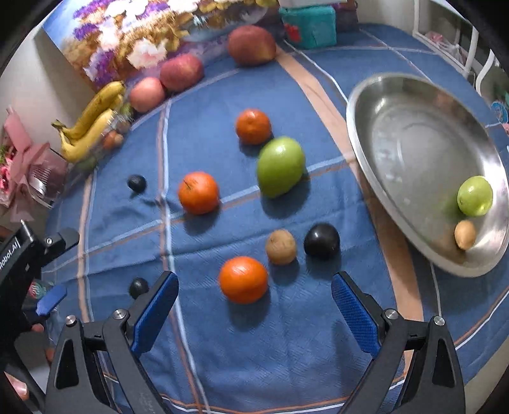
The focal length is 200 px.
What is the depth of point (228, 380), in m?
0.13
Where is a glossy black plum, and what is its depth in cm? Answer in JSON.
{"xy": [321, 240], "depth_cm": 13.3}
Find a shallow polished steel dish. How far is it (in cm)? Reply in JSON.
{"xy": [414, 153], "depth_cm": 14.3}
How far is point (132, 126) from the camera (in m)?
0.29
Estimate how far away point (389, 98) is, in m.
0.15
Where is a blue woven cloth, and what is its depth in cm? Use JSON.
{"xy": [302, 334], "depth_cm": 13.2}
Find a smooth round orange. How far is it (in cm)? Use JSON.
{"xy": [243, 279], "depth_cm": 13.1}
